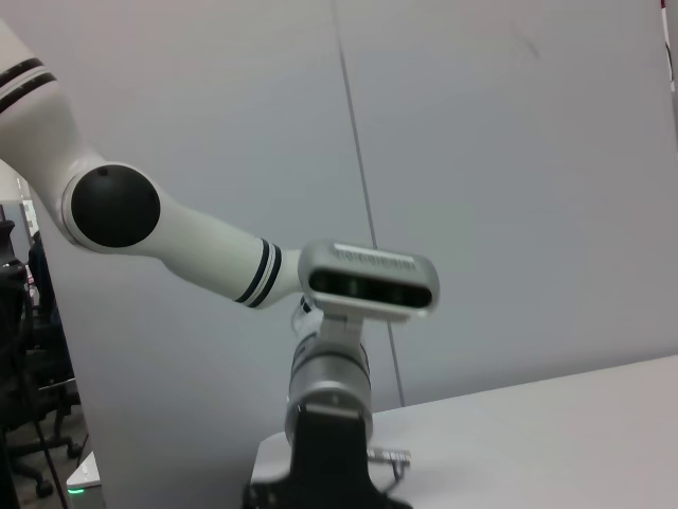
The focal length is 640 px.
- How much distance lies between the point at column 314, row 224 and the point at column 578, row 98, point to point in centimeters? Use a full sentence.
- The 3D distance between the point at column 314, row 224 and the point at column 578, row 98 comes to 38.3 centimeters.
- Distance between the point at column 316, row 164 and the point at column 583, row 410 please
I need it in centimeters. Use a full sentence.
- The actual distance between the point at column 316, row 164 and the point at column 583, row 410 is close to 44.4 centimeters.
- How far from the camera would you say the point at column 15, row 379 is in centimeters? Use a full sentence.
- The depth of the point at column 15, row 379 is 237.3 centimeters.
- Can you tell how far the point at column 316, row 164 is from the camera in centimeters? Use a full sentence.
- The point at column 316, row 164 appears at a camera distance of 83.8 centimeters.
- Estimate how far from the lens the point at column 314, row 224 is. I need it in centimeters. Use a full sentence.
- The scene depth at the point at column 314, row 224 is 84.9 centimeters.
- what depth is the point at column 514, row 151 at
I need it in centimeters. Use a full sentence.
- From the lens, the point at column 514, row 151 is about 84.9 centimeters away.
